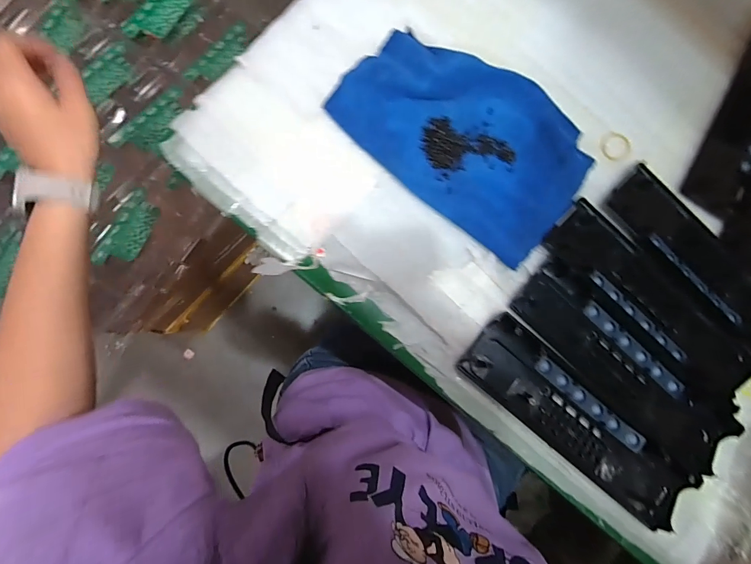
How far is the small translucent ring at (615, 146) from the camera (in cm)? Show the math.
Opposite edges: (599, 146), (632, 146)
True span ≈ 3.4 cm
Span in the image = 632 - 599 = 33 px
Focal length ≈ 380 px
Depth = focal length · true span / span in the image = 380 · 3.4 / 33 = 39.2 cm
